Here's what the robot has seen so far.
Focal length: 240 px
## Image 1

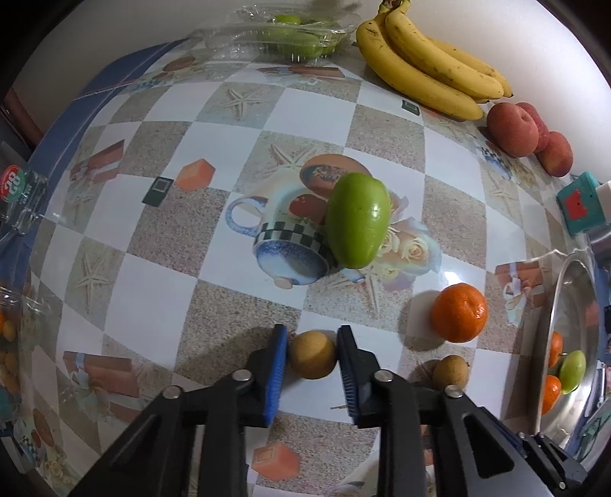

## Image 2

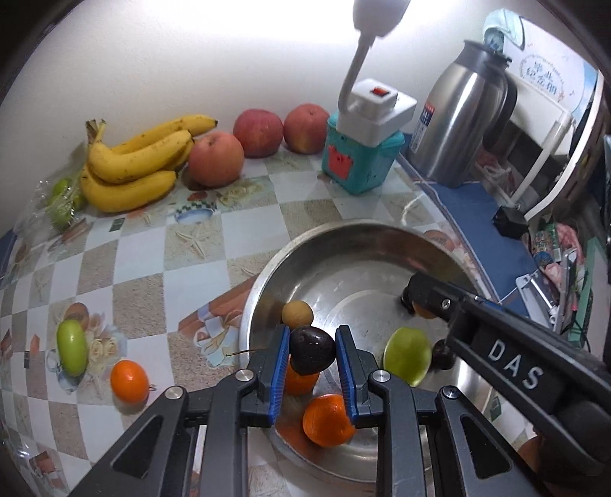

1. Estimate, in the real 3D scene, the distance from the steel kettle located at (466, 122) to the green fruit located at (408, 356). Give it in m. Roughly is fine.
0.36 m
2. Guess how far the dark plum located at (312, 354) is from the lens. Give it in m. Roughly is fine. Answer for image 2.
0.12 m
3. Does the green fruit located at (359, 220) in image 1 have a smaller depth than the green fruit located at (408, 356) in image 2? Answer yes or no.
yes
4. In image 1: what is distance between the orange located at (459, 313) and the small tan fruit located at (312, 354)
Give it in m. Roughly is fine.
0.08 m
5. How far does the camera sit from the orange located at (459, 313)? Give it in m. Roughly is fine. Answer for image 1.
0.11 m
